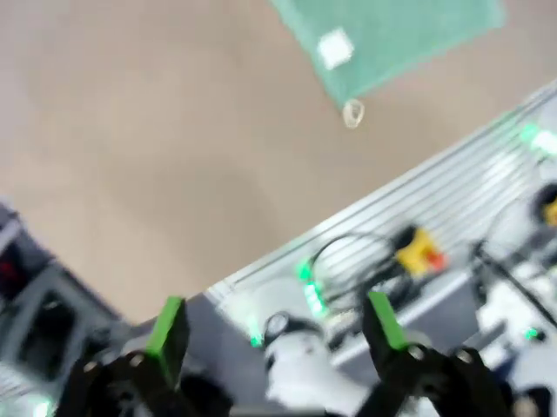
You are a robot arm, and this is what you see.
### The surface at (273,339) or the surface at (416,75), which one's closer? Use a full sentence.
Looking at the surface at (416,75) and the surface at (273,339), what sits nearer the lens is the surface at (416,75).

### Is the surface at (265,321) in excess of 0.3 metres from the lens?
Yes

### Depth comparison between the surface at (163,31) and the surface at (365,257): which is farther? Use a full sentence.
Depth comparison of the surface at (163,31) and the surface at (365,257): the farther is the surface at (365,257).

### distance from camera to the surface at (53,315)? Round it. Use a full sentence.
From the lens, the surface at (53,315) is about 1.33 metres away.

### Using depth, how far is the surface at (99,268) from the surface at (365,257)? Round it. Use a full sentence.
The distance separating the surface at (99,268) and the surface at (365,257) is roughly 0.51 metres.

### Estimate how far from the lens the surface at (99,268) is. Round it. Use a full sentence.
The distance between the lens and the surface at (99,268) is 0.42 metres.

